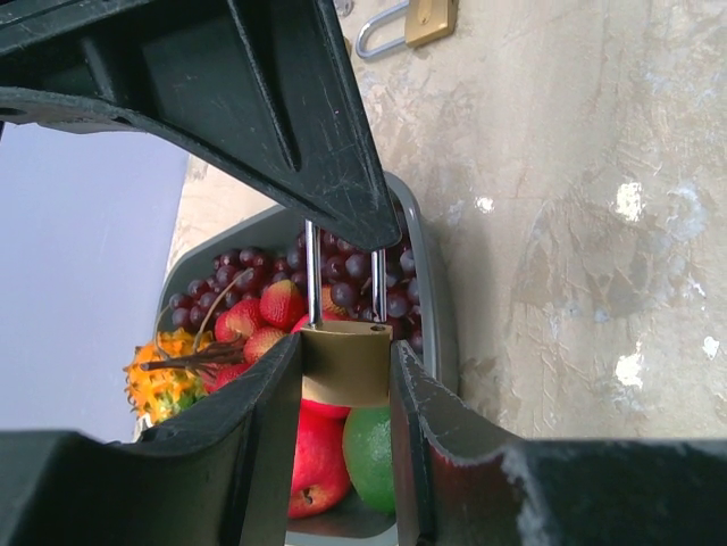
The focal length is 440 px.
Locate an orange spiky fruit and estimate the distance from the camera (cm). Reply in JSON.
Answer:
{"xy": [159, 381], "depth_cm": 38.8}

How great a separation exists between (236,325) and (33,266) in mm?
335

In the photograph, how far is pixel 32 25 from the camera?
0.105 m

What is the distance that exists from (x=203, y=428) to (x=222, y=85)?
0.090 m

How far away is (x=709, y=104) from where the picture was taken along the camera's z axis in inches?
9.72

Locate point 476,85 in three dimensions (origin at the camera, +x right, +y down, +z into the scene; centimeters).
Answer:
(8.5, -15.3, 35.5)

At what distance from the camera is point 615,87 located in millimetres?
283

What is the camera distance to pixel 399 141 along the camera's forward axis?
396 mm

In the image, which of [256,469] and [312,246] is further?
[312,246]

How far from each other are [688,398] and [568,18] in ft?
0.867

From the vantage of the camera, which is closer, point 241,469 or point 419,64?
point 241,469

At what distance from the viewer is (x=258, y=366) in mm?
111

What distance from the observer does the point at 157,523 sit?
48 mm

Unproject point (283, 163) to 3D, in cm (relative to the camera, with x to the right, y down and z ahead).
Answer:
(-2.4, -3.2, 12.4)

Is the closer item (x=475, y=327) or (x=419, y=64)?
(x=475, y=327)

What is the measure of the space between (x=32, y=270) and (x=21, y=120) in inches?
19.72

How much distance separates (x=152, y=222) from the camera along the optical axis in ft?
2.088

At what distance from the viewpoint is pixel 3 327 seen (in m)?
0.500
